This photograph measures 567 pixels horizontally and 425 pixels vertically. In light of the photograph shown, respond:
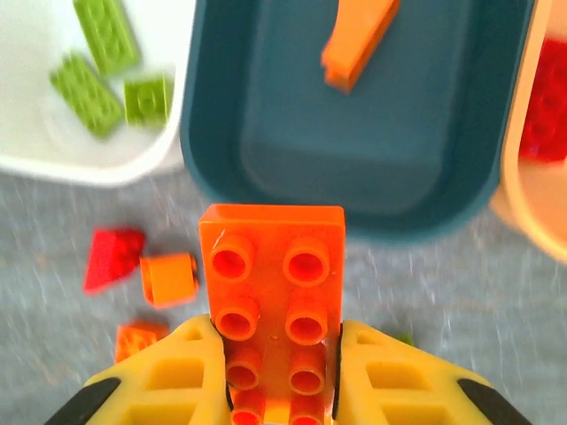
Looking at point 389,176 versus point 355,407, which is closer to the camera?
point 355,407

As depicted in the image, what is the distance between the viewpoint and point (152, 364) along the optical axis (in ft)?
0.221

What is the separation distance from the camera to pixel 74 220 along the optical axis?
280 mm

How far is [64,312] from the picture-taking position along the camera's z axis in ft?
0.936

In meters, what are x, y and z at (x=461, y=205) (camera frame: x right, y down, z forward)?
(0.085, -0.002, 0.169)

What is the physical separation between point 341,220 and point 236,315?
33 mm

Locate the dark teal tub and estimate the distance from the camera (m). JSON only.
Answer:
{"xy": [354, 150], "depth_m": 0.233}

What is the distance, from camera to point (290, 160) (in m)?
0.241

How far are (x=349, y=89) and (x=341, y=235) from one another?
0.182 meters

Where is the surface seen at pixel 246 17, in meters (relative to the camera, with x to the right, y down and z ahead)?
(-0.027, -0.127, 0.228)

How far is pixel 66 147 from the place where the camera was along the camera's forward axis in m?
0.270

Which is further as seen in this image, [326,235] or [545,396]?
[545,396]

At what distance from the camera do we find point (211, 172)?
7.83 inches

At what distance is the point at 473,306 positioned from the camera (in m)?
0.225

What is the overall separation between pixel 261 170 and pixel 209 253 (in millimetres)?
172

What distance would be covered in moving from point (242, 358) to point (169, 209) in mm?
211

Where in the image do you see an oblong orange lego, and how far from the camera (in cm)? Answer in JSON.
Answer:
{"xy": [273, 266], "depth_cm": 7.5}

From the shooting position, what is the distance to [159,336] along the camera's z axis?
0.839ft

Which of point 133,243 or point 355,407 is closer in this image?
point 355,407
